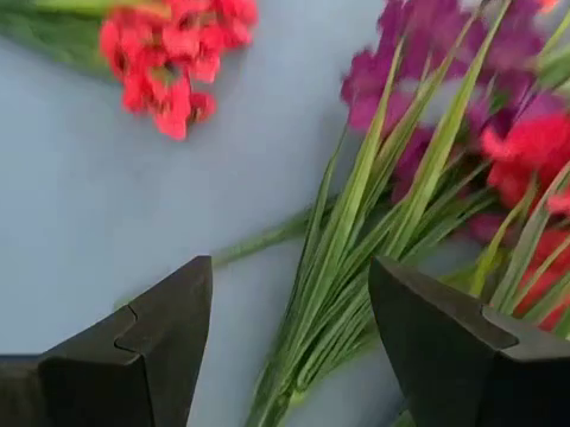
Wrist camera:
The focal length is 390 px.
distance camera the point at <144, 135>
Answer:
207 mm.
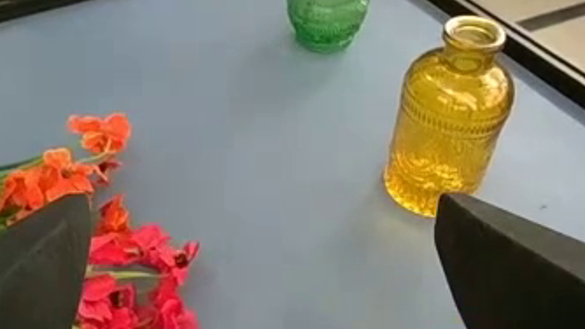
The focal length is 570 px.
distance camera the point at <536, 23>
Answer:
2117 mm.
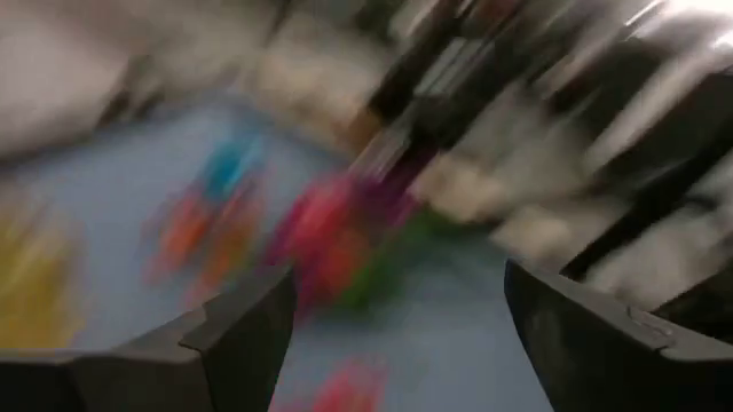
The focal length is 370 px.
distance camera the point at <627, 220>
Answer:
609 mm.
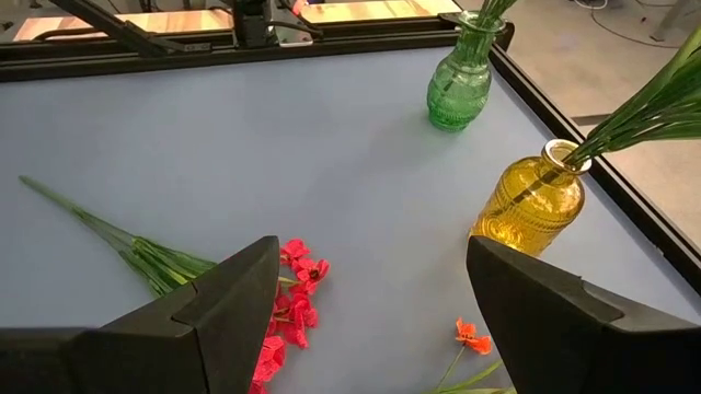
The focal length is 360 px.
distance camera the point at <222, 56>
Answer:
515 mm.
